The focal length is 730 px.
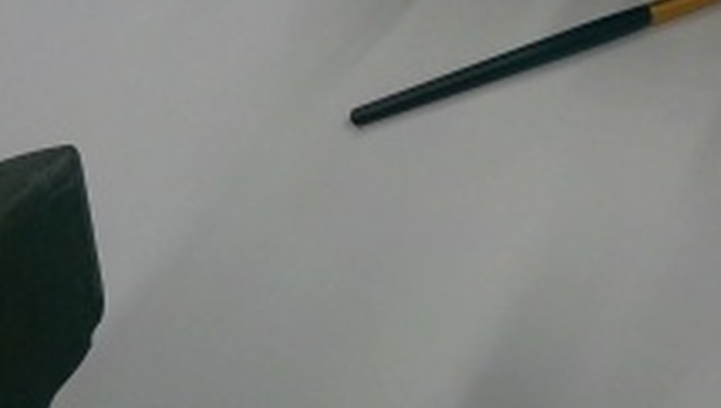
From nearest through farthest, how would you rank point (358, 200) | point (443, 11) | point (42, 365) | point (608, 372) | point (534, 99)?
point (42, 365), point (608, 372), point (358, 200), point (534, 99), point (443, 11)

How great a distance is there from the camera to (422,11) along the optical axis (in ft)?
0.833

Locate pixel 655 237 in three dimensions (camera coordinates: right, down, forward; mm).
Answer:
(83, 9, 202)

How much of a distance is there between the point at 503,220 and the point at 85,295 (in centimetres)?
14.1

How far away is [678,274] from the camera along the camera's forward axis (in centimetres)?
19.5

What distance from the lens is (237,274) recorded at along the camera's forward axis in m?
0.197

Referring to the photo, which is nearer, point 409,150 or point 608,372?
point 608,372

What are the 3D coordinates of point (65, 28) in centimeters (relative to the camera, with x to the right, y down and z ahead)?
(-9.9, -5.9, 25.0)

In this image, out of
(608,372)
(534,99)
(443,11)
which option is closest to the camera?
(608,372)

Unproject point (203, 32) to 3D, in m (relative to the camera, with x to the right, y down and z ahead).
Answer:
(-0.052, -0.058, 0.248)

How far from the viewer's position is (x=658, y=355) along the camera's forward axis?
0.598 ft

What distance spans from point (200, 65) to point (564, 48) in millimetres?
119

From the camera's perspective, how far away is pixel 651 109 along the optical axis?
9.00 inches

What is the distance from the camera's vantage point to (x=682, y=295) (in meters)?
0.192

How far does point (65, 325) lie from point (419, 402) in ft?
0.368

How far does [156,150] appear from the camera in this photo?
0.724 ft

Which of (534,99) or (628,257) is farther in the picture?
(534,99)

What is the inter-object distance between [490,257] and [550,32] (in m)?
0.094

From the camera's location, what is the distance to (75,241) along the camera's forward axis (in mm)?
82

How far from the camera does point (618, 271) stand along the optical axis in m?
0.196

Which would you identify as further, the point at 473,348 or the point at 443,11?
the point at 443,11

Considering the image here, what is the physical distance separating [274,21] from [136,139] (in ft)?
0.210

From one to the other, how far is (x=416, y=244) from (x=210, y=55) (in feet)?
0.318
